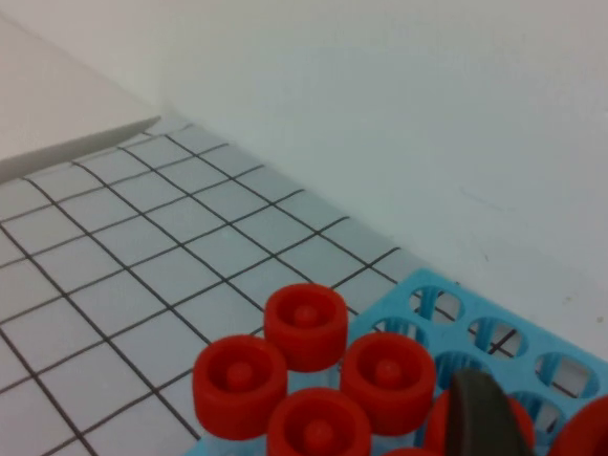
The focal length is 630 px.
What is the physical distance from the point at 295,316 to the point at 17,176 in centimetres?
37.7

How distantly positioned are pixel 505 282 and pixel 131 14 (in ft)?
1.257

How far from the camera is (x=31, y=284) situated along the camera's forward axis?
370 mm

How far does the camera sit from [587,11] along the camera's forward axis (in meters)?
0.281

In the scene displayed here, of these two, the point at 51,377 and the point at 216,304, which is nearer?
the point at 51,377

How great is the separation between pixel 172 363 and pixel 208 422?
5.95 inches

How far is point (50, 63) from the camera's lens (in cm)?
64.9

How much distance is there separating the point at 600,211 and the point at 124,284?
262 millimetres

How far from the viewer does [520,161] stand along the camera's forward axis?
0.331 meters

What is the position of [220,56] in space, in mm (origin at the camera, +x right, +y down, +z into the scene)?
(-63, -129, 479)

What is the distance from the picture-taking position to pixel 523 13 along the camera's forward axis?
11.89 inches

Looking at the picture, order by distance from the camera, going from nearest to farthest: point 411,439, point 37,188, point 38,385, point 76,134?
point 411,439, point 38,385, point 37,188, point 76,134

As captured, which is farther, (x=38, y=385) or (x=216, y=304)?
(x=216, y=304)

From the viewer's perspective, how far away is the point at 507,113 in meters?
0.326

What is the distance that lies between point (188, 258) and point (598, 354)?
0.242 metres

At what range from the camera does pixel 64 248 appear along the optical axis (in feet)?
1.311

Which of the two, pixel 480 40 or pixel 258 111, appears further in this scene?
pixel 258 111

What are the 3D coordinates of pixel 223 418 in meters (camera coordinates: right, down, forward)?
(-0.022, 0.053, 0.176)

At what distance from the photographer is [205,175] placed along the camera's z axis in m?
0.483

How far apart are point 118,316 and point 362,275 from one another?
146mm

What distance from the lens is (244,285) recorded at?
0.379 m

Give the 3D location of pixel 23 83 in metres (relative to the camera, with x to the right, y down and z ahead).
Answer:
(-0.266, -0.137, 0.609)

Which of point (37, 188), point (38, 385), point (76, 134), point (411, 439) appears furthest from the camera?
point (76, 134)
